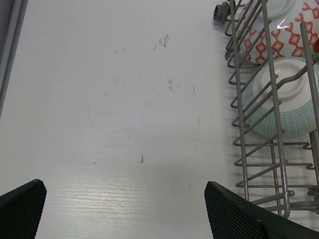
How far to go forward till I'm level with the metal rail at (0, 95)?
The metal rail at (0, 95) is 28.0 cm ahead.

How far ahead of the fingertips, in the direction they point, is the teal bowl at (296, 98)?
17.7 cm from the fingertips.

In this wrist-cam shot, is the metal rail at (0, 95) on the left or the right side of the fingers?
Looks like left.

